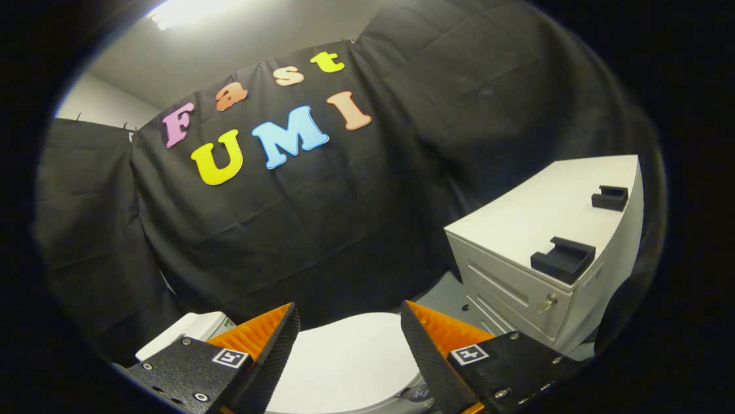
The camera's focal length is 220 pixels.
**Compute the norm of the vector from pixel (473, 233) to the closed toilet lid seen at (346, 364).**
400 mm

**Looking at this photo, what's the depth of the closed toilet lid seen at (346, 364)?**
312 mm

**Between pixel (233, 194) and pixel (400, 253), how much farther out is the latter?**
192 mm

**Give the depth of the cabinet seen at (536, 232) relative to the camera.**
287 mm

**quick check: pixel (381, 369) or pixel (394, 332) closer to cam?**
pixel (381, 369)

